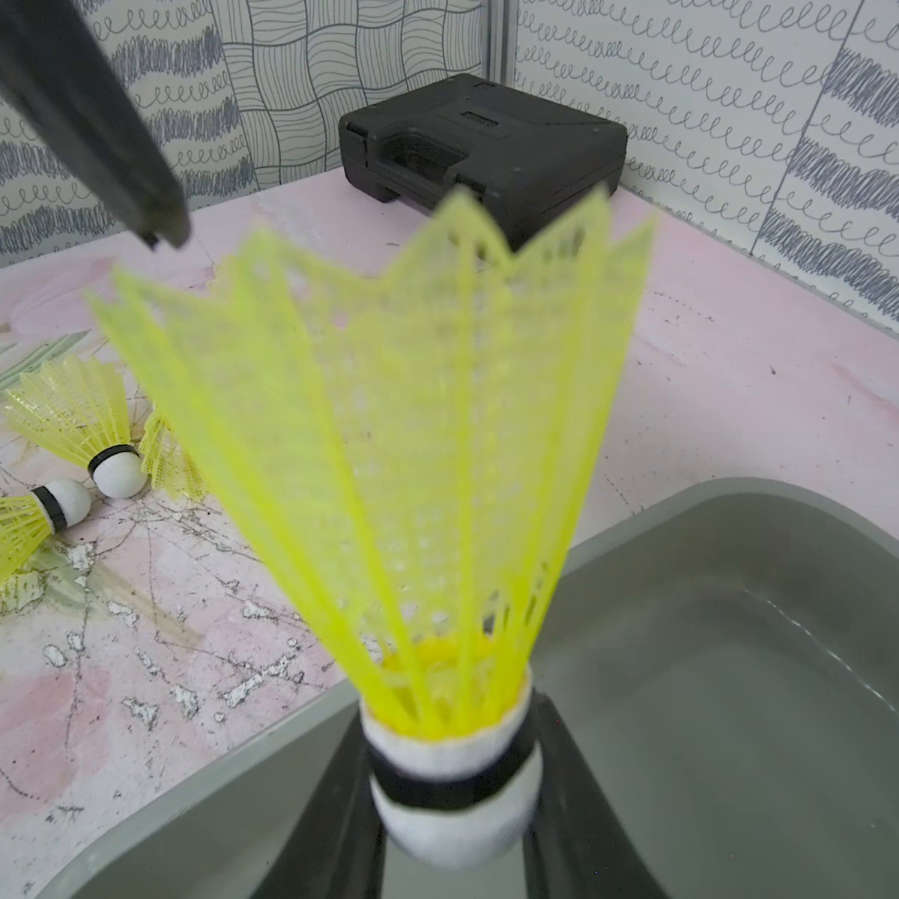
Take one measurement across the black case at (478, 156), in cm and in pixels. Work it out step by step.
Physical size ≈ 25.0 cm
Endpoints: (348, 113), (586, 192)
Size in pixels = √((586 − 348)² + (192 − 113)²) = 251 px
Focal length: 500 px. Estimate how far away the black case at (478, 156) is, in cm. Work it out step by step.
Depth = focal length × physical size / size in pixels = 500 × 25.0 / 251 = 49.8 cm
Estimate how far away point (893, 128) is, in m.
0.360
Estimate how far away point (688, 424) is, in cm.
33.0
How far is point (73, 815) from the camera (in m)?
0.206
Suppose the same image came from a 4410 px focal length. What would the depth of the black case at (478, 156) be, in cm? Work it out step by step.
Depth = focal length × physical size / size in pixels = 4410 × 25.0 / 251 = 439.2 cm
